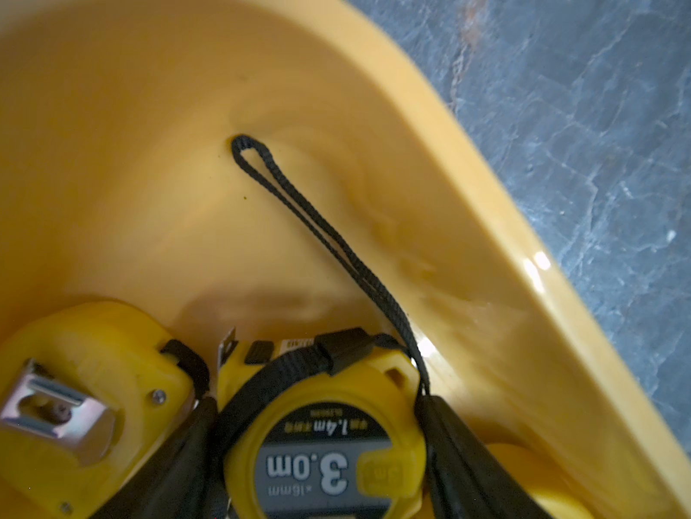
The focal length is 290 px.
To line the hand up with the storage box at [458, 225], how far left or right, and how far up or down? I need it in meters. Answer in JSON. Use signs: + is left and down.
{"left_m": -0.025, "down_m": -0.068}
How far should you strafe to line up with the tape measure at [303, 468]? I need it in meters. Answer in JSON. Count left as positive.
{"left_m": 0.004}
